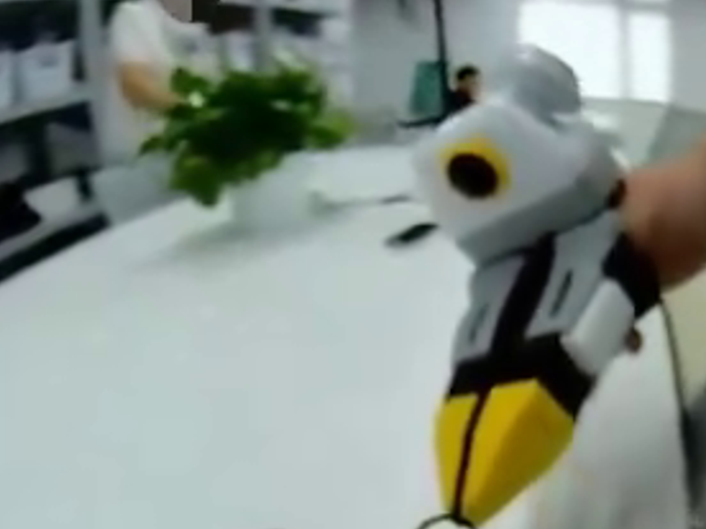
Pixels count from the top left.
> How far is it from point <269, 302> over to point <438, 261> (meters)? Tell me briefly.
Measured point to point, point <269, 302> and point <438, 261> are 0.209 meters apart.
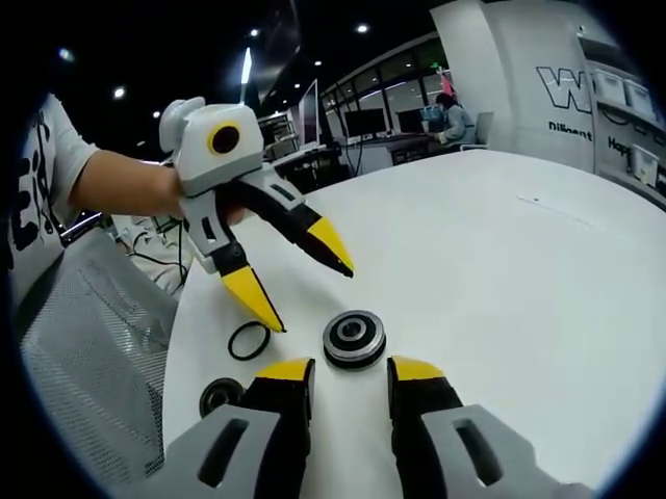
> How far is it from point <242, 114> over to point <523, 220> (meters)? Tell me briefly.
Measured point to point, point <242, 114> and point <523, 220> are 0.352 meters apart.
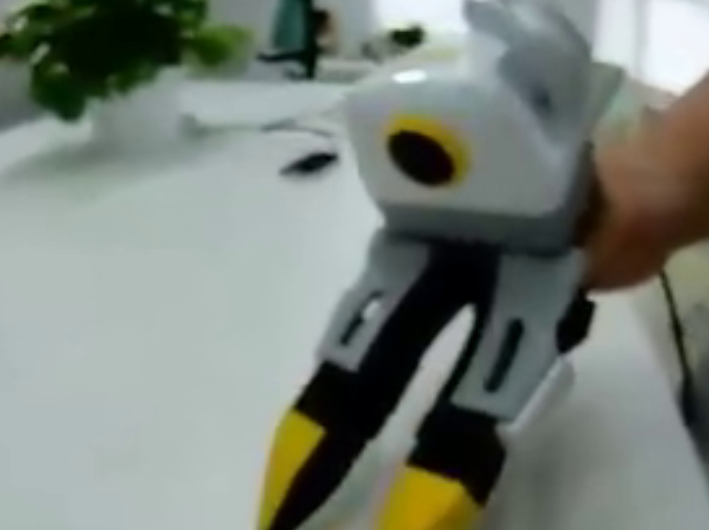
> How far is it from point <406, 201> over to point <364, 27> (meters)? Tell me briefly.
Measured point to point, point <406, 201> and point <364, 27> are 4.776 meters apart.
